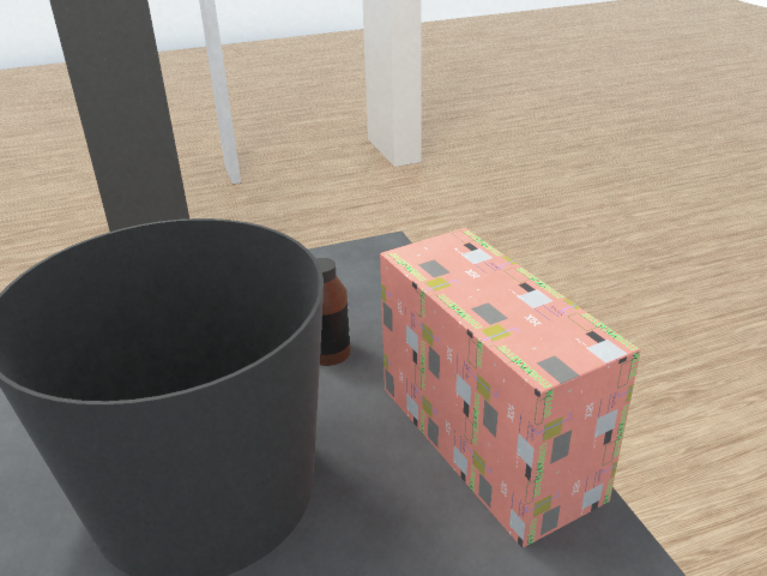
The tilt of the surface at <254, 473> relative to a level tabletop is 83 deg.
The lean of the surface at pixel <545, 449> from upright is 0 deg.
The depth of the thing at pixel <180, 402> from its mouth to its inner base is 205 millimeters.
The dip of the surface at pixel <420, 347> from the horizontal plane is 90 deg.
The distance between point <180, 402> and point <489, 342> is 231 millimeters.
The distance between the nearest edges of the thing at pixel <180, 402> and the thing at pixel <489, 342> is 87 millimeters.
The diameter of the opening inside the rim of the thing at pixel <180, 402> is 239 millimeters.
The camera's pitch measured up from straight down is 57 deg.
